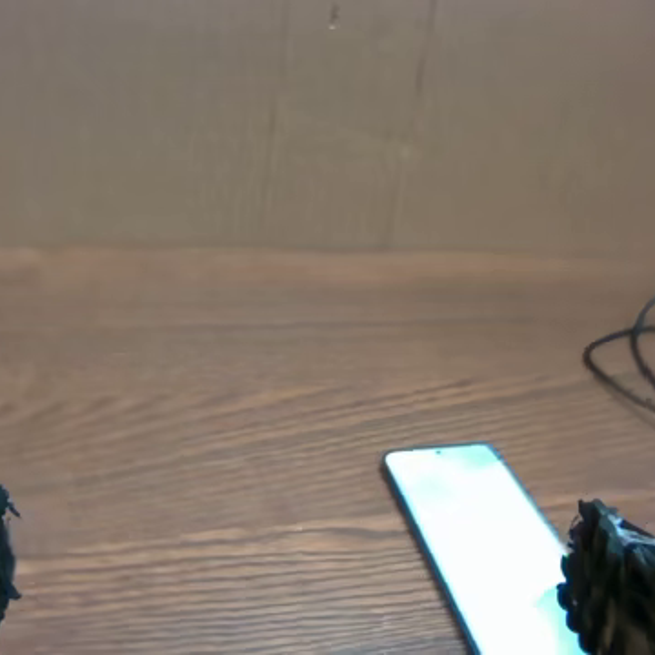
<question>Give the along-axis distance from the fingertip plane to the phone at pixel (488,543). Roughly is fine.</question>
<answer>approximately 16cm</answer>
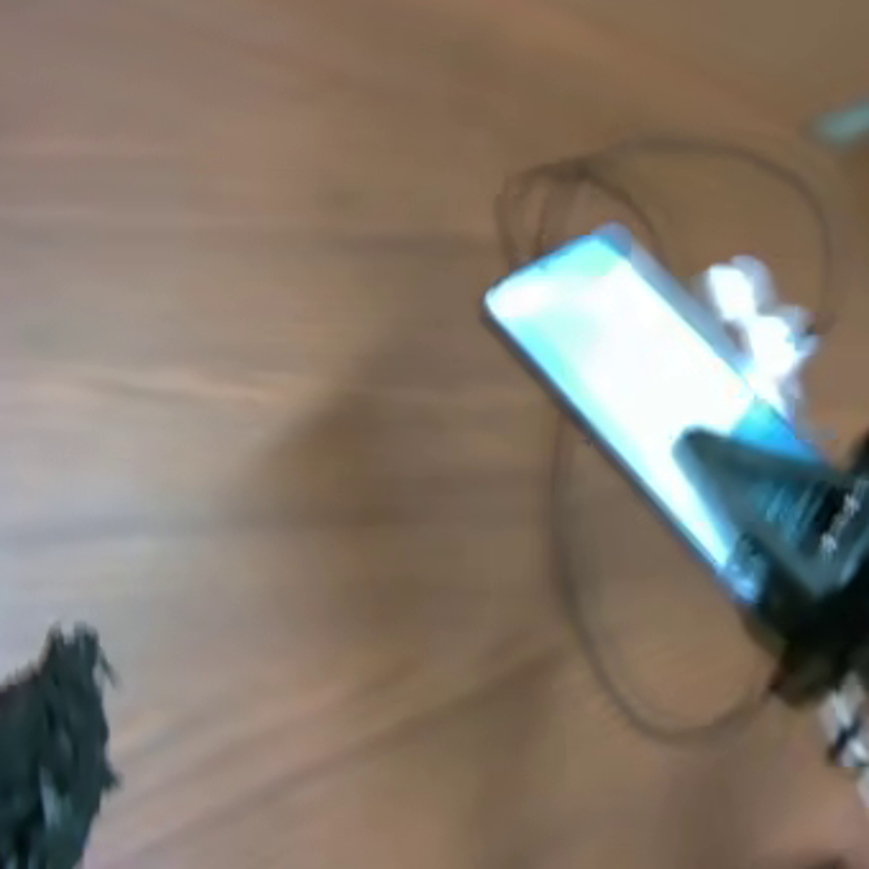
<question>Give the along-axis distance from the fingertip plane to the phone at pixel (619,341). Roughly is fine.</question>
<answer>approximately 25cm</answer>
